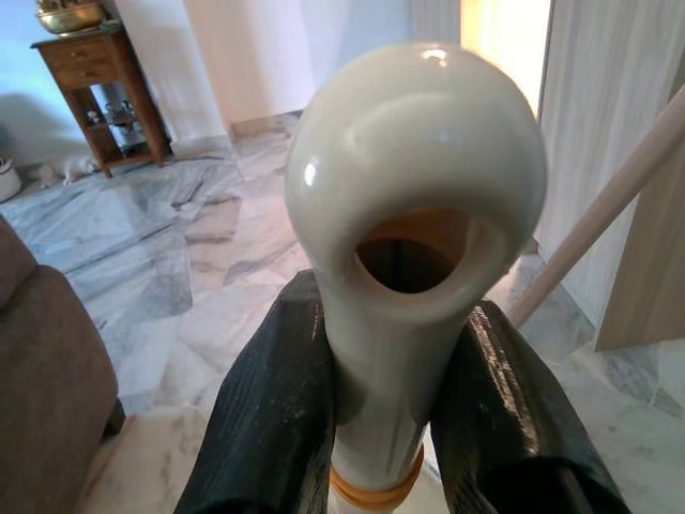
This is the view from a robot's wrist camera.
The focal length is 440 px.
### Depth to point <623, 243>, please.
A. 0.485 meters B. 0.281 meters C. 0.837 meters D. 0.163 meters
C

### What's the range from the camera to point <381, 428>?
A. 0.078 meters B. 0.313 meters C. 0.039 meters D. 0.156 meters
A

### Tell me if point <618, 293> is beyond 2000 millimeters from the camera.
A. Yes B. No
B

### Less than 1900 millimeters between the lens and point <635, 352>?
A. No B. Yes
B

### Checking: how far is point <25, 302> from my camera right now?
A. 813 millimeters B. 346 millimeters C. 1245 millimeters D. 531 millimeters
A

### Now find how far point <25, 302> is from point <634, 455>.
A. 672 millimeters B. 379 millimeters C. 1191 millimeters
C

